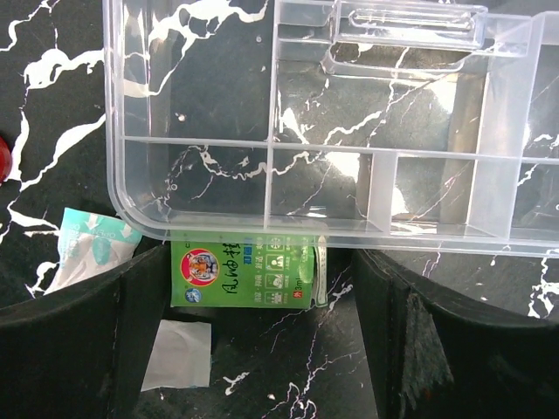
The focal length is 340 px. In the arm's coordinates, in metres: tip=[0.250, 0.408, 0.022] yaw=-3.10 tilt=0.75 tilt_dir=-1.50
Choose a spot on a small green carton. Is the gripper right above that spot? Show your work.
Small green carton: at (240, 271)
Where the gripper would land: (261, 251)
Error right in the image ≈ -0.007 m
Error up in the image ≈ -0.005 m
Image right, in the arm's axes = (cos(yaw), sin(yaw)) = (cos(-3.10), sin(-3.10)) = (-0.999, -0.042)
Image up, in the arm's axes = (-sin(yaw), cos(yaw)) = (0.042, -0.999)
Move = error right * image right + error up * image up = -0.007 * (-0.999, -0.042) + (-0.005) * (0.042, -0.999) = (0.007, 0.005) m
New position = tip + move = (0.250, 0.408) + (0.007, 0.005) = (0.257, 0.413) m
Length of the move = sqrt(0.007^2 + 0.005^2) = 0.009 m
Lined up (within 0.02 m)? 0.009 < 0.02, so yes
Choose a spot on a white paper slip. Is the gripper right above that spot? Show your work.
White paper slip: at (177, 353)
Where the gripper would land: (261, 251)
Error right in the image ≈ -0.034 m
Error up in the image ≈ -0.041 m
Image right, in the arm's axes = (cos(yaw), sin(yaw)) = (cos(-3.10), sin(-3.10)) = (-0.999, -0.042)
Image up, in the arm's axes = (-sin(yaw), cos(yaw)) = (0.042, -0.999)
Move = error right * image right + error up * image up = -0.034 * (-0.999, -0.042) + (-0.041) * (0.042, -0.999) = (0.032, 0.042) m
New position = tip + move = (0.250, 0.408) + (0.032, 0.042) = (0.282, 0.450) m
Length of the move = sqrt(0.032^2 + 0.042^2) = 0.053 m
Lined up (within 0.02 m)? 0.053 >= 0.02, so no
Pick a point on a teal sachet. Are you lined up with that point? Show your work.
Teal sachet: at (86, 253)
Where the gripper would land: (261, 251)
Error right in the image ≈ -0.073 m
Error up in the image ≈ 0.000 m
Image right, in the arm's axes = (cos(yaw), sin(yaw)) = (cos(-3.10), sin(-3.10)) = (-0.999, -0.042)
Image up, in the arm's axes = (-sin(yaw), cos(yaw)) = (0.042, -0.999)
Move = error right * image right + error up * image up = -0.073 * (-0.999, -0.042) + 0.000 * (0.042, -0.999) = (0.073, 0.003) m
New position = tip + move = (0.250, 0.408) + (0.073, 0.003) = (0.323, 0.411) m
Length of the move = sqrt(0.073^2 + 0.003^2) = 0.073 m
Lined up (within 0.02 m)? 0.073 >= 0.02, so no
